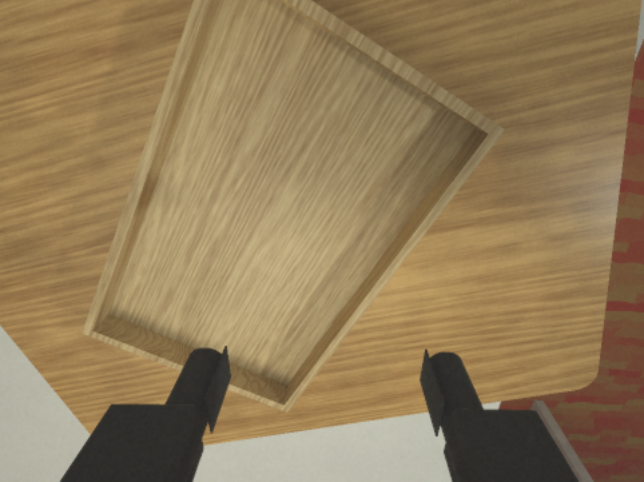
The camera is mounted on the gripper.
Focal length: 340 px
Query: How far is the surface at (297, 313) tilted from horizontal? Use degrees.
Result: 0°
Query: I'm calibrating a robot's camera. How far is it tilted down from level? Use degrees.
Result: 63°
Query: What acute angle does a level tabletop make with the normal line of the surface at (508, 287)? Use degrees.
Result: 90°
